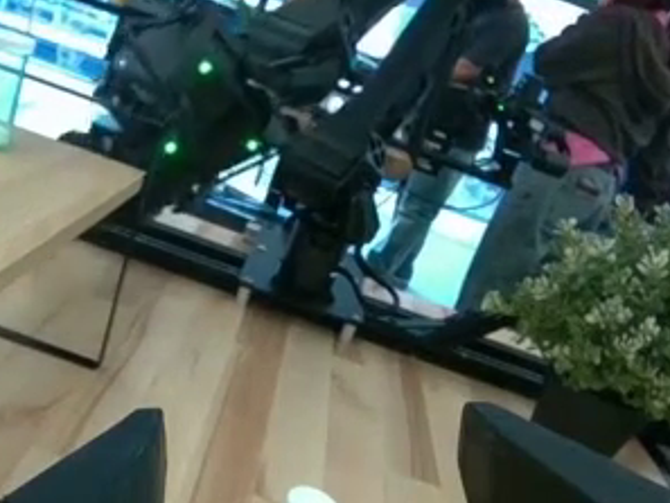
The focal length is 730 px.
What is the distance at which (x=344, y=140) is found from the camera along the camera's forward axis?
670 millimetres

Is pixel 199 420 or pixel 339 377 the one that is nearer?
pixel 199 420

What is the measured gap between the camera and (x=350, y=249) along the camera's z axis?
0.766 meters

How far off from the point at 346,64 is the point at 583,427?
344mm

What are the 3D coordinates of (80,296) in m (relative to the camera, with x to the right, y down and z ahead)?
(-0.214, 0.037, 0.590)

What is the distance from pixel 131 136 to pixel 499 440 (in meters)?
0.523

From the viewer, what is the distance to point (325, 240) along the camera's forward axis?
0.713 m

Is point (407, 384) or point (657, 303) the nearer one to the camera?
point (657, 303)

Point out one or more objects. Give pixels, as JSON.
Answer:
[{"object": "person", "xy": [610, 91]}]

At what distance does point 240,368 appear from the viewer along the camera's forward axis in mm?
583

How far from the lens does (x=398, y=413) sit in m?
0.616

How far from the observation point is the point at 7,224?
30.9cm

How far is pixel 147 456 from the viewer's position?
0.286 feet

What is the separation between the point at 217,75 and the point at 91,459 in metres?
0.471

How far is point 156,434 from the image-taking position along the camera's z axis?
0.305ft

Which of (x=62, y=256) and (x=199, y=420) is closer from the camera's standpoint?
(x=199, y=420)

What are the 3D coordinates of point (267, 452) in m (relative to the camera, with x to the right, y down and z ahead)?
(-0.047, 0.137, 0.488)

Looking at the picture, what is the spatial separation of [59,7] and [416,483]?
3.895 metres
